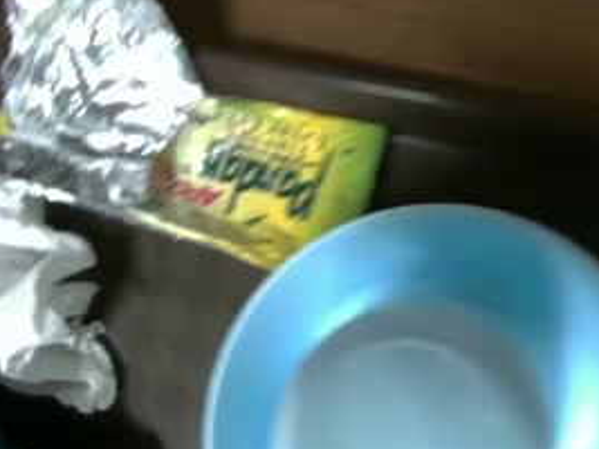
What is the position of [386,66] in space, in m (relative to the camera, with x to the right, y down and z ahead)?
(0.031, -0.054, 0.250)

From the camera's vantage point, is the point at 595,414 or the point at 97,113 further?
the point at 97,113

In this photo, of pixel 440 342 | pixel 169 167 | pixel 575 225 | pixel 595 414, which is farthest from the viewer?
pixel 169 167

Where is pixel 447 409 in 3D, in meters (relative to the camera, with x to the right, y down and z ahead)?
(0.029, 0.036, 0.139)

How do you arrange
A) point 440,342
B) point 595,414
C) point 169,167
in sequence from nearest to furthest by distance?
point 440,342, point 595,414, point 169,167

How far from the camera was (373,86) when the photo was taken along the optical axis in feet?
0.795

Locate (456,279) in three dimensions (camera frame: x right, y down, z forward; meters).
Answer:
(0.042, 0.015, 0.188)

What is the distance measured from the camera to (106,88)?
0.805 ft

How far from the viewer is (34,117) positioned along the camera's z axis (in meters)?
0.250

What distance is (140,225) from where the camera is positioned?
0.258 metres

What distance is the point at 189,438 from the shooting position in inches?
9.52

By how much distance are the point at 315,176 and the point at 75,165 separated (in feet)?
0.254

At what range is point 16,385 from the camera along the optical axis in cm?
24.6

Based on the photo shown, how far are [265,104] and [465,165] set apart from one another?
69 millimetres

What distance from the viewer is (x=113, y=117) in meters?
0.247

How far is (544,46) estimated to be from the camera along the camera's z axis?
0.239 metres

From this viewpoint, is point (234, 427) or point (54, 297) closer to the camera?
point (234, 427)

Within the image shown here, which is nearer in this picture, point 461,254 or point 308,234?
point 461,254

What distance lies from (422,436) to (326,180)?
0.374 ft

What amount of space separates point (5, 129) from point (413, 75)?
0.445ft

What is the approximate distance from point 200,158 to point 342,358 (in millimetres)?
120

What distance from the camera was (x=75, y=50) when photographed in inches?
9.58

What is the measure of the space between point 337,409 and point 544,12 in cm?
16.3
